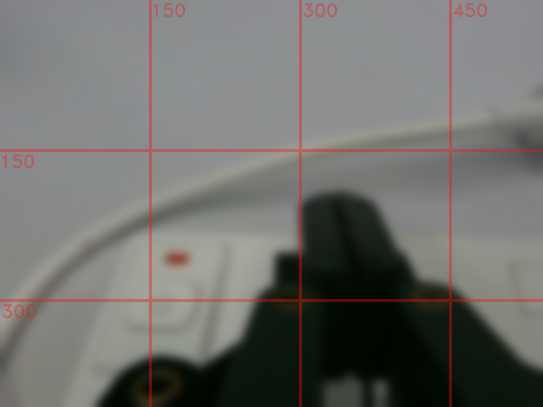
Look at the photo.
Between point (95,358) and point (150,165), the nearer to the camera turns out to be point (95,358).
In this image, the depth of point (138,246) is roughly 125 millimeters.
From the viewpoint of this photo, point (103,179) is 182 millimeters away.
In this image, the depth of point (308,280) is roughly 76 millimeters.
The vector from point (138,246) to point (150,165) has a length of 67 millimeters.
